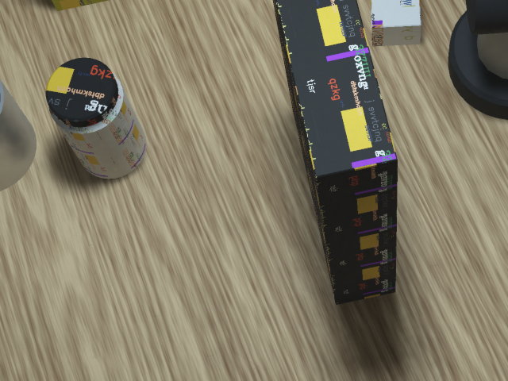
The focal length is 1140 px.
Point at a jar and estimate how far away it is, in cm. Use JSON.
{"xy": [96, 117], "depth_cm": 93.9}
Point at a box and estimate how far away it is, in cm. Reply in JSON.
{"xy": [343, 143], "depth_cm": 72.2}
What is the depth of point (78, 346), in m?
0.996
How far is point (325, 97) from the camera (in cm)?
73.5
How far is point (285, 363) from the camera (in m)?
0.970
